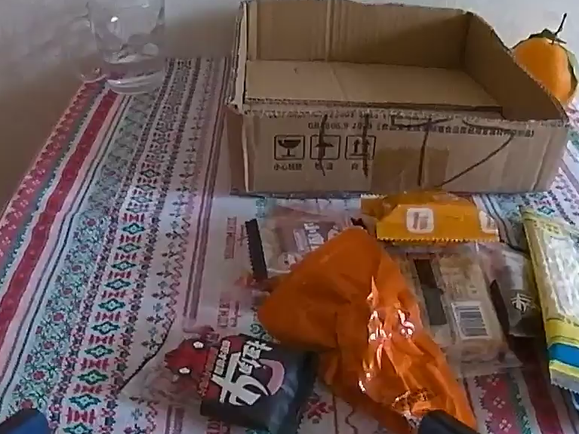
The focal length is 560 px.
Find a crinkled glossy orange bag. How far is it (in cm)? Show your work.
Location: (347, 303)
Endpoints: (337, 393), (419, 312)
Apparent size = √((419 − 337)² + (393 − 312)²) = 115 px
Actual size ≈ 5.7 cm
Distance from the camera = focal length × actual size / apparent size = 560 × 5.7 / 115 = 27.8 cm
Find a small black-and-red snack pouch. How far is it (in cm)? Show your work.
Location: (251, 382)
Endpoints: (166, 353), (306, 402)
Apparent size = √((306 − 166)² + (402 − 353)²) = 148 px
Actual size ≈ 7.4 cm
Distance from the camera = focal length × actual size / apparent size = 560 × 7.4 / 148 = 28.0 cm
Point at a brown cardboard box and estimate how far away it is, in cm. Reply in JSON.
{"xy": [452, 123], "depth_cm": 34.4}
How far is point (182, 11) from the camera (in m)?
0.55
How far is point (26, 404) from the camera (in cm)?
27.3
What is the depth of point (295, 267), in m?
0.30
